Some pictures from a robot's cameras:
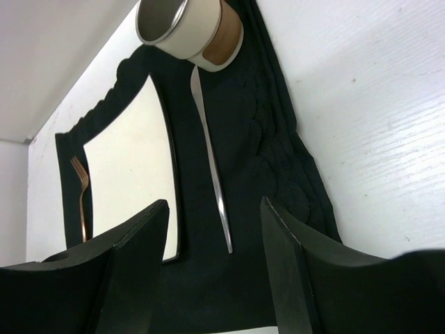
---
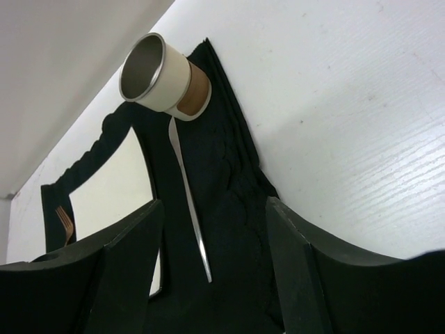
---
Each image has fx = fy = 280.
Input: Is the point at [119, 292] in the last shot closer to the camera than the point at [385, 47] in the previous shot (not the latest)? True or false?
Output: true
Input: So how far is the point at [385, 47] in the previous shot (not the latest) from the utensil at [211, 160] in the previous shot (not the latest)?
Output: 17.1 centimeters
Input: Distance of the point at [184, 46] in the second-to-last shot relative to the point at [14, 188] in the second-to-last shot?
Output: 78.0 centimeters
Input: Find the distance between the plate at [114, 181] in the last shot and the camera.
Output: 40.3 centimeters
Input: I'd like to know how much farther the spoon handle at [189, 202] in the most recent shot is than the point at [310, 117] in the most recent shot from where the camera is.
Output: 5.7 centimeters
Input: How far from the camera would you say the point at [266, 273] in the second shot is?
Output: 23.3 centimeters
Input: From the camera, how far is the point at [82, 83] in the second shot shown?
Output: 54.4 centimeters
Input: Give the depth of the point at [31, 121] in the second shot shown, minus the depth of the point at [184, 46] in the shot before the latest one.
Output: 35.3 centimeters
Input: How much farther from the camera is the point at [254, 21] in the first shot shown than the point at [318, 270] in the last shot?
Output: 19.8 centimeters
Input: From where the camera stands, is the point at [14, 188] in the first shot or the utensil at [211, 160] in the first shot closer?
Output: the utensil at [211, 160] in the first shot
